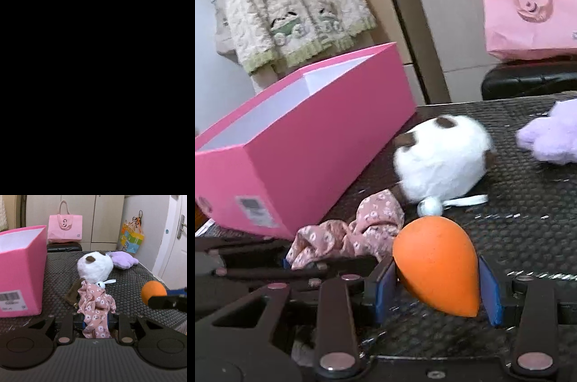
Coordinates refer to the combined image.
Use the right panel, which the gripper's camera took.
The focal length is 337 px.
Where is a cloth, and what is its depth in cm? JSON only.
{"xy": [369, 224], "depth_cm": 23.8}
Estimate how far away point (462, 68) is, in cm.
117.9
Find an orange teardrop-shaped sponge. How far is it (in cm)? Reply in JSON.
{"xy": [436, 264], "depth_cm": 12.9}
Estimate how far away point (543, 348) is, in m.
0.06
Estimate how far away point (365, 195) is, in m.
0.34
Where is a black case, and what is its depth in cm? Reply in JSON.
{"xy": [539, 78], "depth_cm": 88.9}
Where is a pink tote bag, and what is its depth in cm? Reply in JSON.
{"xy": [535, 13], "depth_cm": 85.9}
